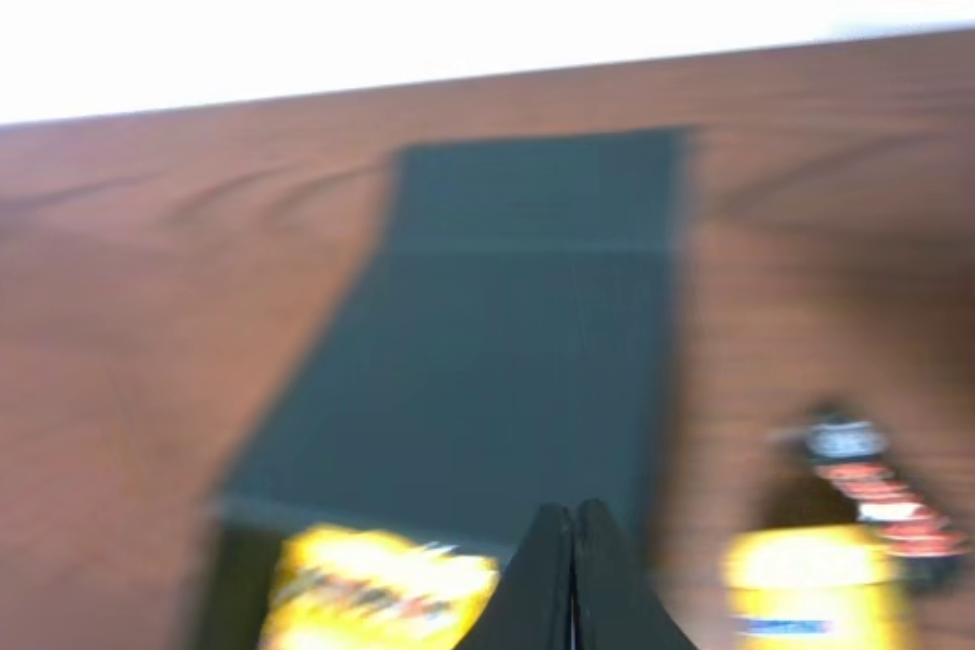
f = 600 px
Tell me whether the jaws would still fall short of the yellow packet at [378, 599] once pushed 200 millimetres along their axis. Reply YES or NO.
NO
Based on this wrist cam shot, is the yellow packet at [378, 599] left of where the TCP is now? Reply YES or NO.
YES
